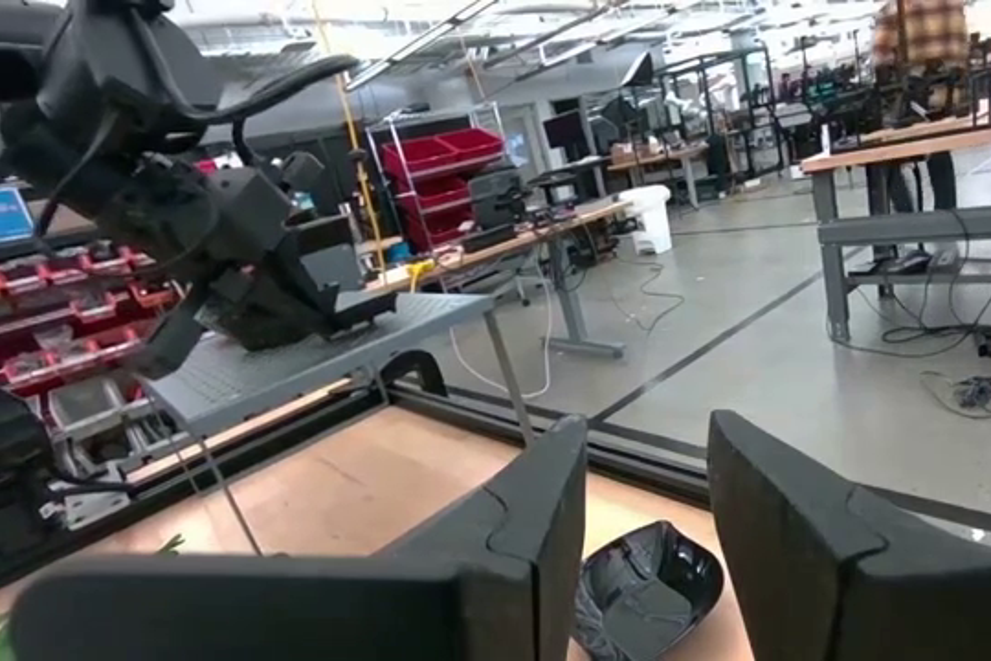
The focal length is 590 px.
**Question:** From the jaws, how far left or right is the rounded black plate located at column 646, row 584?
**Answer:** right: 2.3cm

**Question:** Up or down relative to the camera picture to get the arm pointing at the rounded black plate located at column 646, row 584?
**Answer:** down

**Question:** Along the approach vector, what's the offset from the TCP to the rounded black plate located at column 646, row 584?
**Answer:** 15.5cm

